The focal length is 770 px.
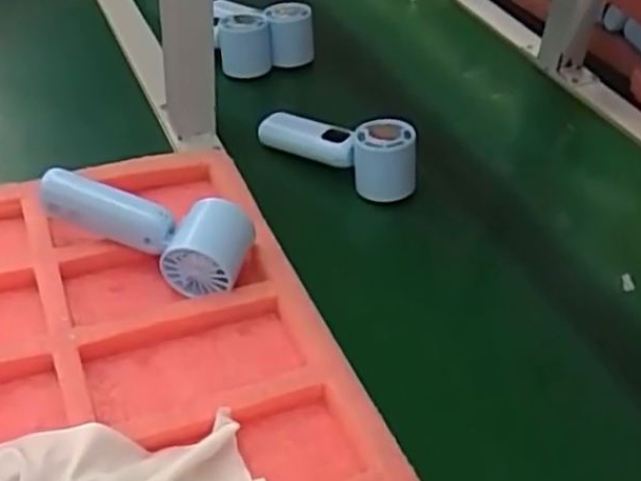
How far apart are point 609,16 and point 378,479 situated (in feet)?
2.19

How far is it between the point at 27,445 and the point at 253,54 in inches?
20.50

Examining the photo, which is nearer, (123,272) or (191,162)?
(123,272)

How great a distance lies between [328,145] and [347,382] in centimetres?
27.6

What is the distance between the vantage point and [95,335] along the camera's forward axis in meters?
0.51

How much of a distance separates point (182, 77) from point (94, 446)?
853 mm

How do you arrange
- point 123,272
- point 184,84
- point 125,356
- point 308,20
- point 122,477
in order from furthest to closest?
point 184,84
point 308,20
point 123,272
point 125,356
point 122,477

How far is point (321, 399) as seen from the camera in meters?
0.49

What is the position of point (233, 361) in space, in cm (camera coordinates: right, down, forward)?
(-5.8, 8.0, 51.2)

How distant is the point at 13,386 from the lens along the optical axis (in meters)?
0.49

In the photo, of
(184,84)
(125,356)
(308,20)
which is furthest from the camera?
(184,84)

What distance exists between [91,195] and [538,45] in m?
0.60

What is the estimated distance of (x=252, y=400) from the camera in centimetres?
47.7

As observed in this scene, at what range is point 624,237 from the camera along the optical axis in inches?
34.06

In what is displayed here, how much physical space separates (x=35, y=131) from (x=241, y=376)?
0.43 metres

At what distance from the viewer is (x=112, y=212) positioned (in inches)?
21.51

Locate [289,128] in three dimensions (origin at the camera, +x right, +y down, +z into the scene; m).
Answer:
(-0.029, -0.105, 0.721)

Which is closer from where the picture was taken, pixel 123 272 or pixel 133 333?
pixel 133 333

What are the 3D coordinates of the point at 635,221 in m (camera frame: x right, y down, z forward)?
(0.345, -0.021, 0.849)

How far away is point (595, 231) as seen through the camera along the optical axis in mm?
895

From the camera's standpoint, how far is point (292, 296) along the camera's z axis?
0.56 metres

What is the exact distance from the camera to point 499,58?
1.03m
